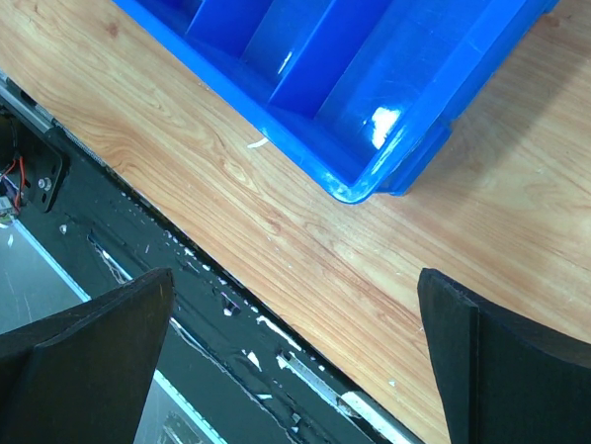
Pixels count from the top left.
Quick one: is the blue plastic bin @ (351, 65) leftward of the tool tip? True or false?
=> False
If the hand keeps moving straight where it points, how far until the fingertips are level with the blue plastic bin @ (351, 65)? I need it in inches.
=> 7.4 in
